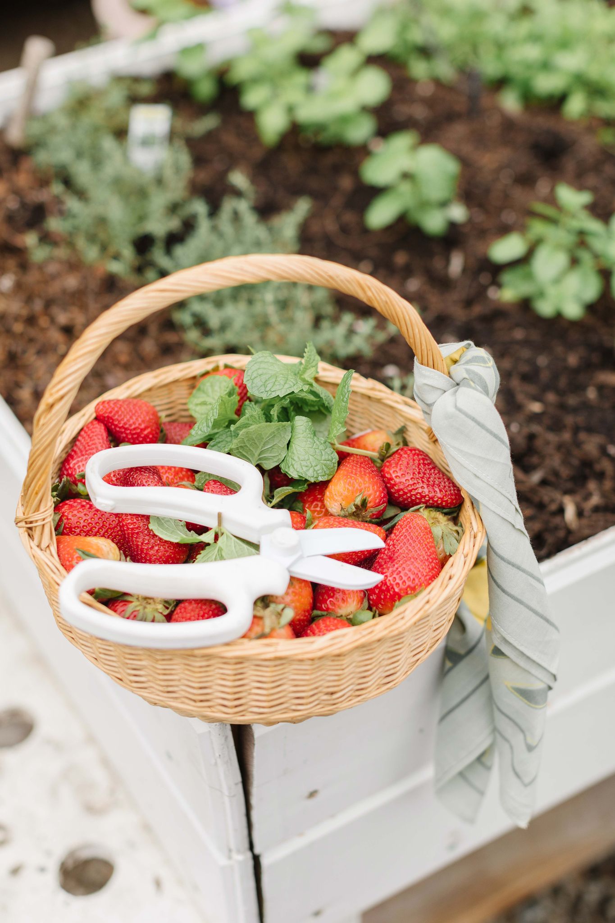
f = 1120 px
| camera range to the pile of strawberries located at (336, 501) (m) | 0.685 |
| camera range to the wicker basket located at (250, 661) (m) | 0.581 |
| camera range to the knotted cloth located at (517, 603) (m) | 0.674 |
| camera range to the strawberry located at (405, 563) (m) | 0.646 |
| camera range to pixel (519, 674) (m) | 0.708 |
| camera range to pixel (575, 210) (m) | 1.090 |
